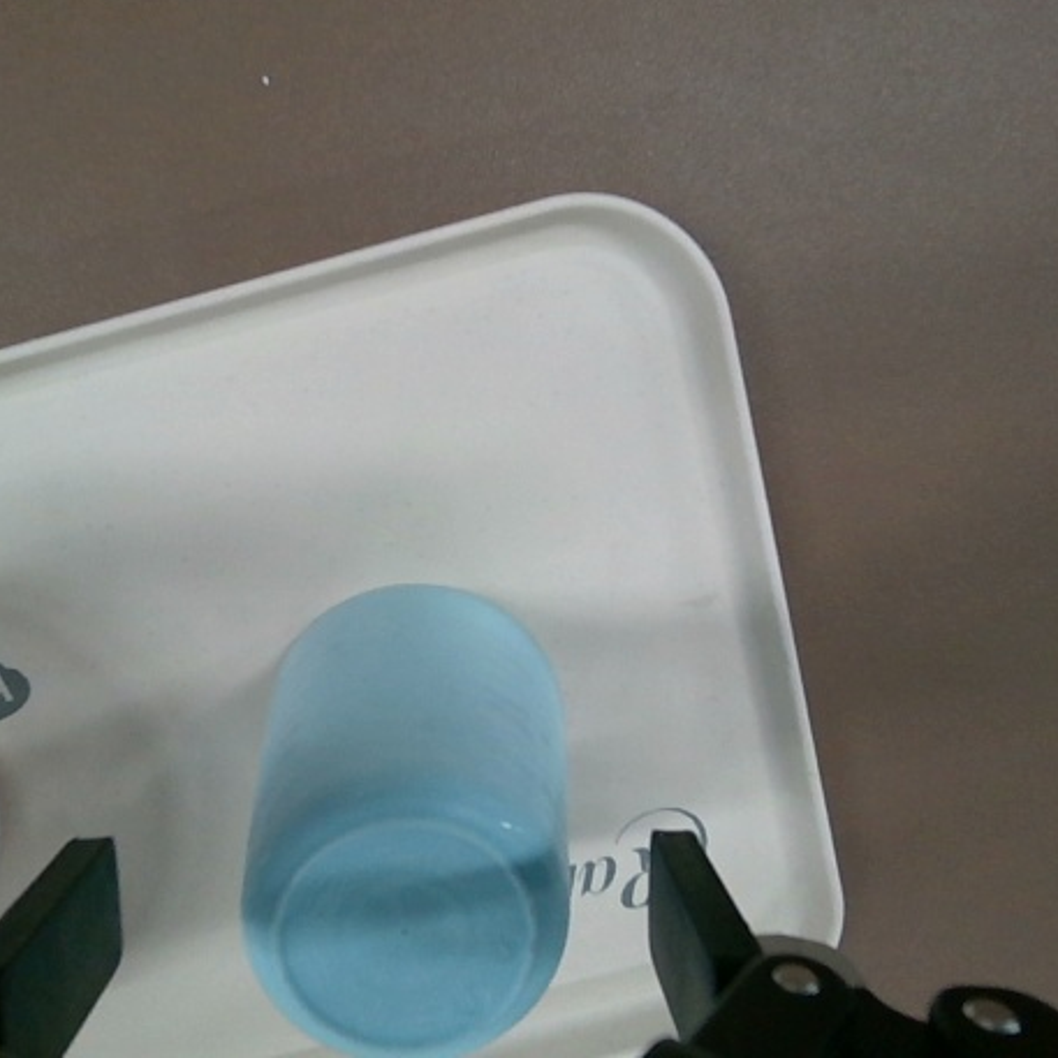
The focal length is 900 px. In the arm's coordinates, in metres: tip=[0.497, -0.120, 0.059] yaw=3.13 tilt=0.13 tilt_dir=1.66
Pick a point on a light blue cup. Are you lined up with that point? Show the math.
Light blue cup: pixel (403, 885)
Spot straight below the gripper: (388, 851)
Error right in the image ≈ 0.004 m
Error up in the image ≈ 0.011 m (measured parallel to the ground, though from here the point appears below the landing spot)
Image right, in the arm's axes = (cos(yaw), sin(yaw)) = (cos(3.13), sin(3.13)) = (-1.000, 0.012)
Image up, in the arm's axes = (-sin(yaw), cos(yaw)) = (-0.012, -1.000)
Move = error right * image right + error up * image up = 0.004 * (-1.000, 0.012) + 0.011 * (-0.012, -1.000) = (-0.004, -0.011) m
New position = tip + move = (0.497, -0.120) + (-0.004, -0.011) = (0.493, -0.131) m
Distance to move = sqrt((-0.004)^2 + (-0.011)^2) = 0.012 m
Lined up (within 0.02 m)? 0.012 < 0.02, so yes
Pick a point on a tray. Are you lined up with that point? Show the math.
Tray: pixel (91, 526)
Spot straight below the gripper: (388, 851)
Error right in the image ≈ -0.074 m
Error up in the image ≈ 0.047 m
Image right, in the arm's axes = (cos(yaw), sin(yaw)) = (cos(3.13), sin(3.13)) = (-1.000, 0.012)
Image up, in the arm's axes = (-sin(yaw), cos(yaw)) = (-0.012, -1.000)
Move = error right * image right + error up * image up = -0.074 * (-1.000, 0.012) + 0.047 * (-0.012, -1.000) = (0.073, -0.048) m
New position = tip + move = (0.497, -0.120) + (0.073, -0.048) = (0.570, -0.168) m
Distance to move = sqrt(0.073^2 + (-0.048)^2) = 0.087 m
Lined up (within 0.02 m)? 0.087 >= 0.02, so no
